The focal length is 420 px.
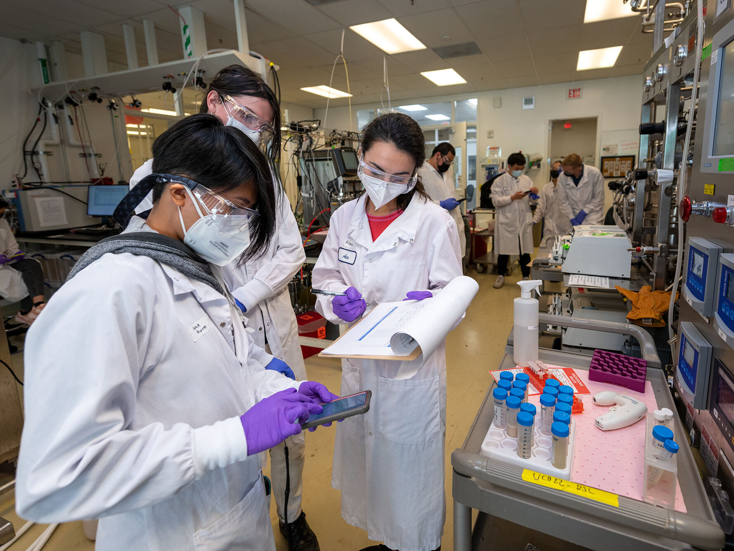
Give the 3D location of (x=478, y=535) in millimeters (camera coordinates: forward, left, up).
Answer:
(1161, -310, -722)

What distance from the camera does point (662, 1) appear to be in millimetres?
1855

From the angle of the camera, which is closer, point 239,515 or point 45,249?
point 239,515

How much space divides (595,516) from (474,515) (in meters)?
1.10

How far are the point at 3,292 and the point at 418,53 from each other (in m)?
4.85

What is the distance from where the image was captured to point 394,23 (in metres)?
4.18

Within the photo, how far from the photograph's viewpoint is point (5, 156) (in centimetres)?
407

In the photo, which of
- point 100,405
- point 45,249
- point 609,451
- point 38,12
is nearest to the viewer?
point 100,405

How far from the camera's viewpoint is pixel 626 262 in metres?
2.10

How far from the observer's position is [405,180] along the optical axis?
51.9 inches

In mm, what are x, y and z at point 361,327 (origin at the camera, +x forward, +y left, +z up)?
(1072, 15, -133)

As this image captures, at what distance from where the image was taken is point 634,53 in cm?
535

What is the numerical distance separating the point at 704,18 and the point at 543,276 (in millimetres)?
1447

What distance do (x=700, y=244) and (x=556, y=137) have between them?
27.7 feet

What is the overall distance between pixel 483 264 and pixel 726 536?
16.7 feet

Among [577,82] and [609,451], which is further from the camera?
[577,82]

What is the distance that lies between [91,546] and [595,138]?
30.3ft

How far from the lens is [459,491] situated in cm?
83

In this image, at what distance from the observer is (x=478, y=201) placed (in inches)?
317

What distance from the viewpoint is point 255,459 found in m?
0.87

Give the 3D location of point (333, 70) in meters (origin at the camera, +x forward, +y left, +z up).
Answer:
(5.38, 0.42, 2.64)

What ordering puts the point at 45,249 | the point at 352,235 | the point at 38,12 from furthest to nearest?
the point at 45,249 > the point at 38,12 > the point at 352,235

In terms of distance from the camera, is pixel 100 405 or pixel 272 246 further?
pixel 272 246
